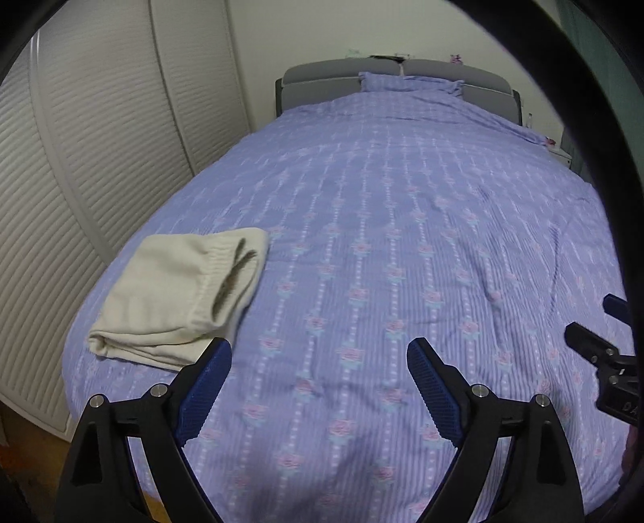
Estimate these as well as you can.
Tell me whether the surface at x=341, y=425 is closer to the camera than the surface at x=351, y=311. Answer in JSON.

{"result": true}

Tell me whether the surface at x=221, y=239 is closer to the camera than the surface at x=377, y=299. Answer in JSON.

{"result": false}

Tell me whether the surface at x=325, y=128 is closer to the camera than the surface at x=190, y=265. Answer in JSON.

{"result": false}

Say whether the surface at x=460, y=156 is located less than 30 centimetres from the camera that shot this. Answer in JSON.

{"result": false}

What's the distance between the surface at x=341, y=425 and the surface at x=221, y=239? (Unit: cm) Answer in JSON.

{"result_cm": 27.0}

